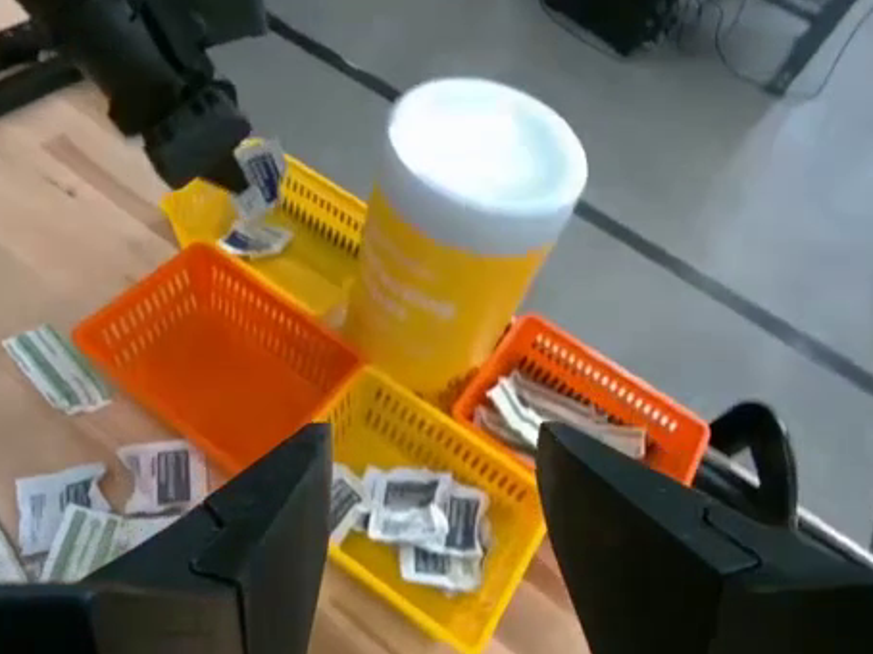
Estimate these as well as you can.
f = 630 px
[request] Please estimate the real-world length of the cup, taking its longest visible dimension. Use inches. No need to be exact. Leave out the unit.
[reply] 7
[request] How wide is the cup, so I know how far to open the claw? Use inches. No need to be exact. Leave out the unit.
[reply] 4
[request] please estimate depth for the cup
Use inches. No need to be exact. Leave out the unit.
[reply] 12
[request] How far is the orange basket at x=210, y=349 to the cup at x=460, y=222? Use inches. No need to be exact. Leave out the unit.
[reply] 10
